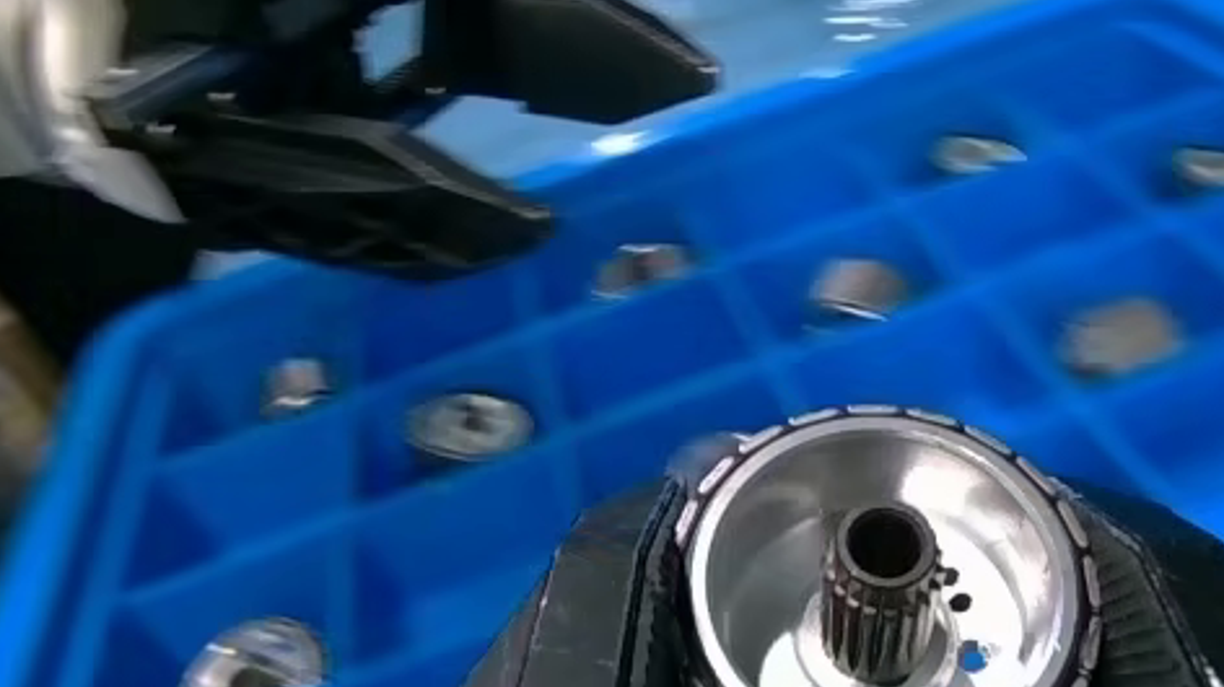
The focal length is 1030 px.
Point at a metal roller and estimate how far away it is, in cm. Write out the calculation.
Position in the image: (890, 626)
Edge pixels: (692, 648), (1098, 622)
Span in pixels = sqrt((1098 - 692)**2 + (648 - 622)**2) = 407 px
Physical span ~ 3.2 cm
Distance from the camera = focal length * physical span / span in pixels = 1030 * 3.2 / 407 = 8.1 cm
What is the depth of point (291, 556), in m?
0.228
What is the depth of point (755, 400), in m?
0.245
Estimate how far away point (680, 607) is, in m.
0.084
